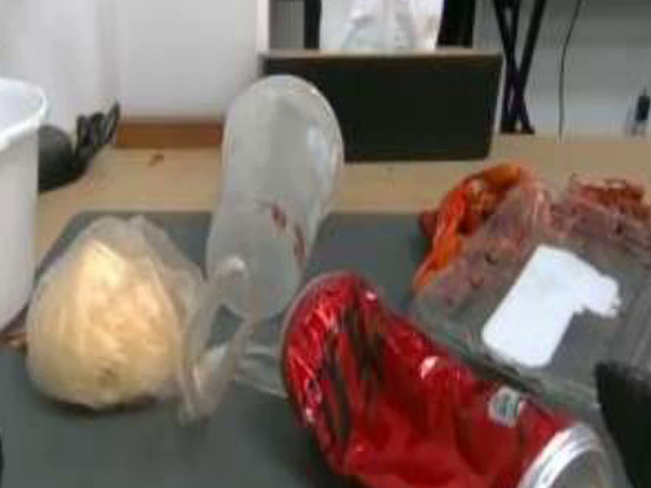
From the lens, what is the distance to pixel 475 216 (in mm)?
519

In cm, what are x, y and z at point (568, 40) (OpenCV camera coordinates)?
(89.6, -56.1, 290.8)

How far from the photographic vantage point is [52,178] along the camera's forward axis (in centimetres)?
64.9

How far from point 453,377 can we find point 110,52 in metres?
0.608

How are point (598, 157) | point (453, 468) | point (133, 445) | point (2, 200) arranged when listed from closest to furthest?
point (453, 468) < point (133, 445) < point (2, 200) < point (598, 157)

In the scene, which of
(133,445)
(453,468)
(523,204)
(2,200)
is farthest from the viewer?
(523,204)

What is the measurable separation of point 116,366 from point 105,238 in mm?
50

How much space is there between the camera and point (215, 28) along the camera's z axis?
2.480ft

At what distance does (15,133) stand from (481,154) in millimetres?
490

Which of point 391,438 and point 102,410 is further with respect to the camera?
point 102,410

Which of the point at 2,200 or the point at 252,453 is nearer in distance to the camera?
the point at 252,453

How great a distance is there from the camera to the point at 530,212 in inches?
19.75

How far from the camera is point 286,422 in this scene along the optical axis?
35.3 centimetres

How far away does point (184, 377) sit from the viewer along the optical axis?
1.125 ft

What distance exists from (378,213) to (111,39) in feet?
1.158

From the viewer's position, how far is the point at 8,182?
387mm

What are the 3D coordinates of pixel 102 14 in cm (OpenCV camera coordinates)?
(-24.1, -18.5, 77.1)

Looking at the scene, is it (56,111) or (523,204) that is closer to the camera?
(523,204)

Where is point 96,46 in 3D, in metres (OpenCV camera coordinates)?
(-0.251, -0.161, 0.780)

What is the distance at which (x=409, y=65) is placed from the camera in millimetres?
713

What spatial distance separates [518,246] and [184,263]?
21.5cm

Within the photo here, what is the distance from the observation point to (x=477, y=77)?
72.5 centimetres

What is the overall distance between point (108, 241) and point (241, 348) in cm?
8.4
